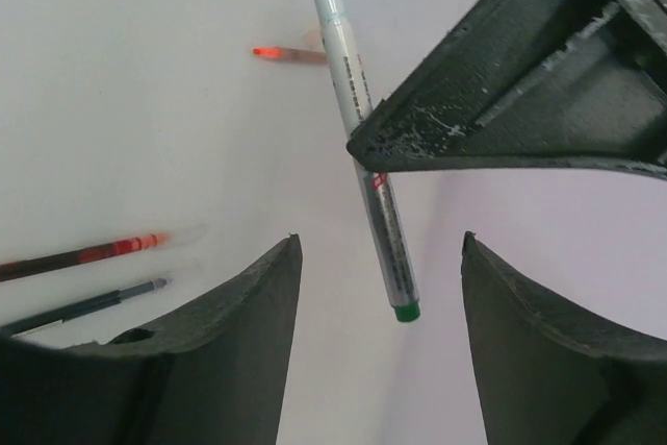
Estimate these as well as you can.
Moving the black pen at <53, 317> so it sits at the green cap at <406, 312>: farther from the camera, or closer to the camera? closer
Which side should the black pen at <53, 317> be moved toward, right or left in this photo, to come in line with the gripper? right
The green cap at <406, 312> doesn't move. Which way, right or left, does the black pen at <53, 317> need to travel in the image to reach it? right
